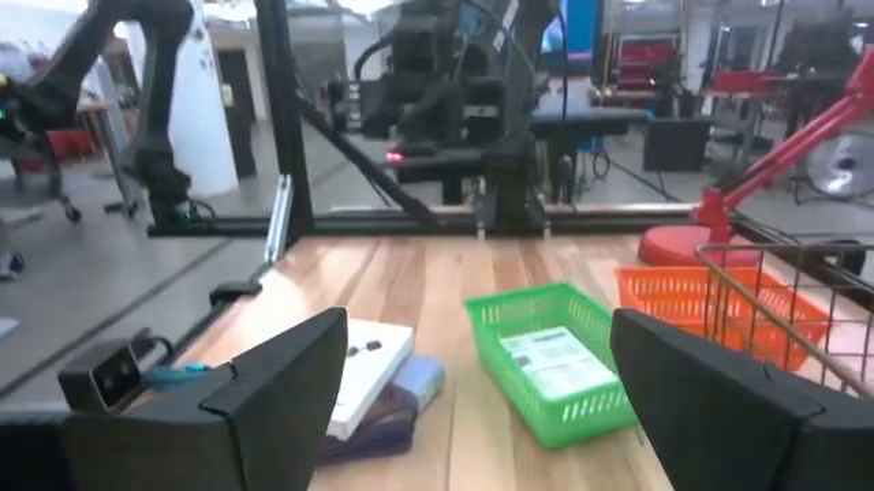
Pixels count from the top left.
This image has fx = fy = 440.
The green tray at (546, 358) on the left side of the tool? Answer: No
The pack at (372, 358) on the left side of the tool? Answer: Yes
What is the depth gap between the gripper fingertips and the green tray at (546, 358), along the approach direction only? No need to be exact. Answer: 23 cm in the pointing direction.
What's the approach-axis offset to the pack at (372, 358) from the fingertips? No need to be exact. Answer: Approximately 19 cm.
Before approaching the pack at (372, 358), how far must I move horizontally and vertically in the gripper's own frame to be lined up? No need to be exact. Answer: Go 6 cm left and 14 cm down.
